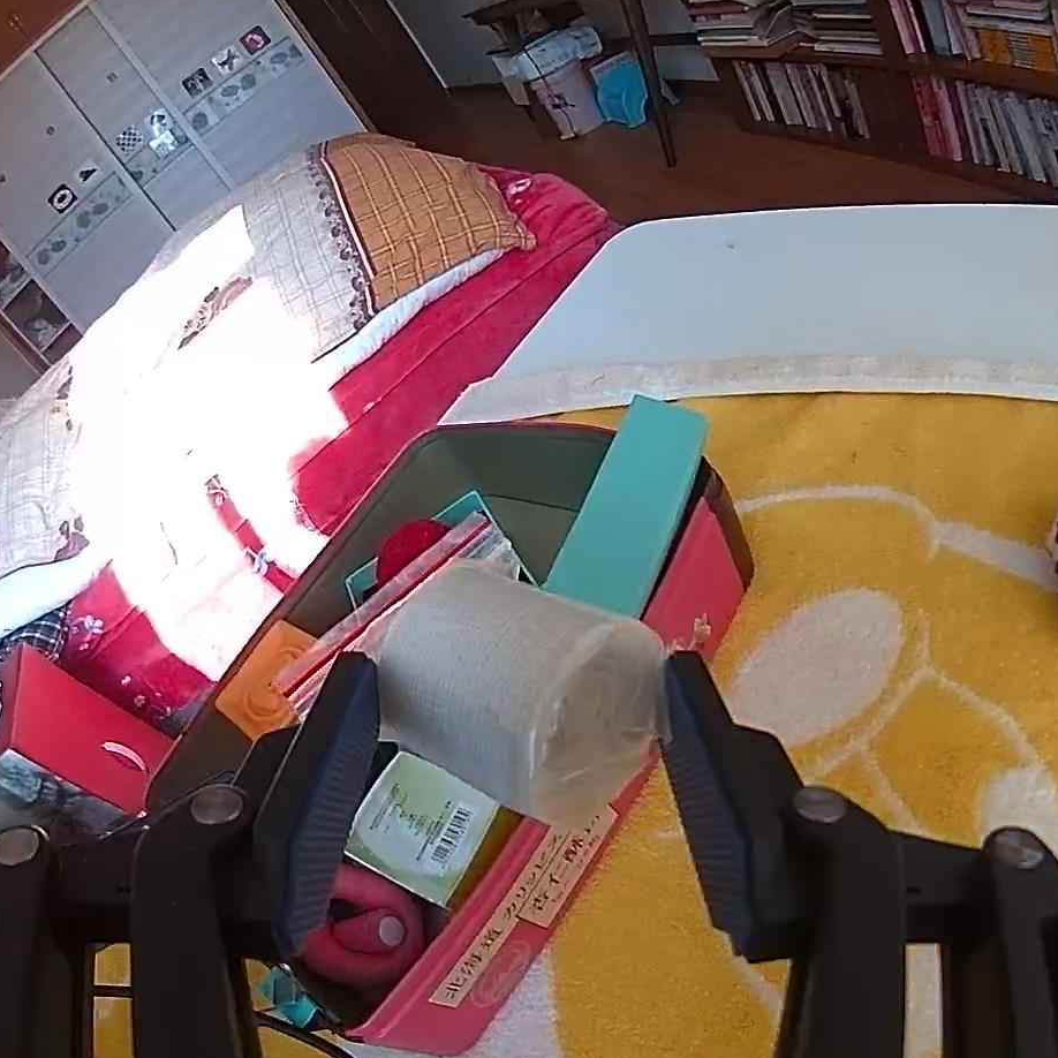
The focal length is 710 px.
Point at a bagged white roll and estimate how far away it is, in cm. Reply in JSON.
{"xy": [531, 690], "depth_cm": 10.0}
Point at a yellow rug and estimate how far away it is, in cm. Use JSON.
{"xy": [999, 707], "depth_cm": 18.8}
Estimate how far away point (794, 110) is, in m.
1.893
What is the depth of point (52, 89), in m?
2.715
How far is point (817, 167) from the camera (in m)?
1.793
